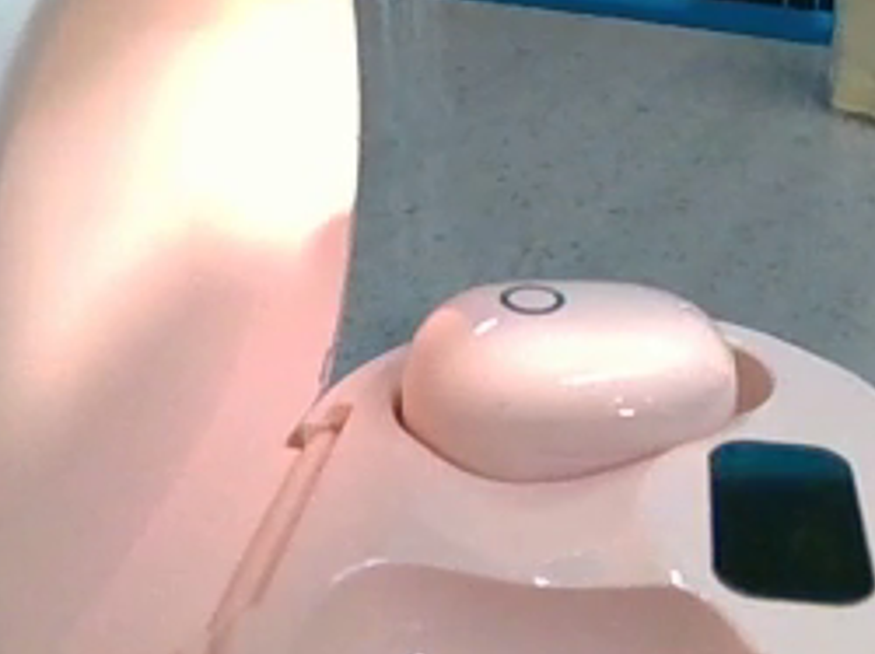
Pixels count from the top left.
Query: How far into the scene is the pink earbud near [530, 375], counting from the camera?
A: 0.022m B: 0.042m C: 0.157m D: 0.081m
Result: D
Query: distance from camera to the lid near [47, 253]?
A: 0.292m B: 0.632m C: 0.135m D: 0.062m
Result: D
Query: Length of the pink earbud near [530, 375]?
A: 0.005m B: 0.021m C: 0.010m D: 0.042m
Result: B
